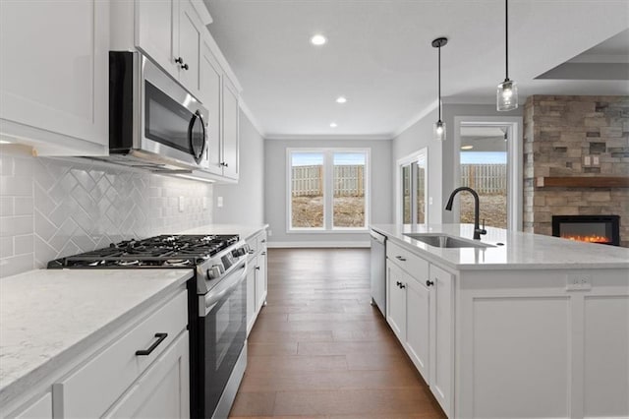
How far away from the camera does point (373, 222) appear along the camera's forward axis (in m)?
7.89

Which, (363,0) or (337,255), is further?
(337,255)

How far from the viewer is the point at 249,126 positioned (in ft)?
18.9

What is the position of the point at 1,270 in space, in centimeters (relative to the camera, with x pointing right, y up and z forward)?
(-108, -21, 112)

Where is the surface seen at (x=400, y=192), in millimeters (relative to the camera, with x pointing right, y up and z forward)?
(1950, 390, 7363)

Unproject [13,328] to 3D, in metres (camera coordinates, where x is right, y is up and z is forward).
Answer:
(-0.66, -0.26, 0.71)

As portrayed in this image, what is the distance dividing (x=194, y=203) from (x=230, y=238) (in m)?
1.11

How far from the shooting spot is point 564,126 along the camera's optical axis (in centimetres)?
475

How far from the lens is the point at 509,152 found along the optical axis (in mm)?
5066

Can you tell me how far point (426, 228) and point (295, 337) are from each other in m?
1.58

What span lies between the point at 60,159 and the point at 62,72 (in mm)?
537

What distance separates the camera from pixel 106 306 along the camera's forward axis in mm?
861

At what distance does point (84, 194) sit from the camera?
154 centimetres

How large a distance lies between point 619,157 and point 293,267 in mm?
5187

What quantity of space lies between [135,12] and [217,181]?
6.21 feet

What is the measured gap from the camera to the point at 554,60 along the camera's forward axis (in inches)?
139

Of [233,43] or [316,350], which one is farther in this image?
[233,43]

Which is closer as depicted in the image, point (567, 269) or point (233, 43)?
point (567, 269)

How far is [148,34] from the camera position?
1372 mm

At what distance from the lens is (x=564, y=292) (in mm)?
1460

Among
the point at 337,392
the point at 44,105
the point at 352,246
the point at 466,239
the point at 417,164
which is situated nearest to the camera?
the point at 44,105

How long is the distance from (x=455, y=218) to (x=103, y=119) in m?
4.84

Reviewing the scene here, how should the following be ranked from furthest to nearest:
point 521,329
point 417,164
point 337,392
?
1. point 417,164
2. point 337,392
3. point 521,329
